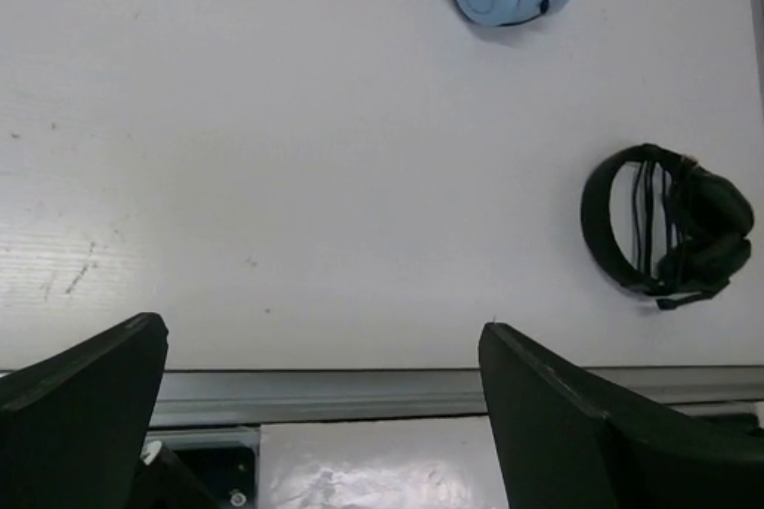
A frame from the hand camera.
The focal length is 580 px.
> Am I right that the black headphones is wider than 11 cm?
Yes
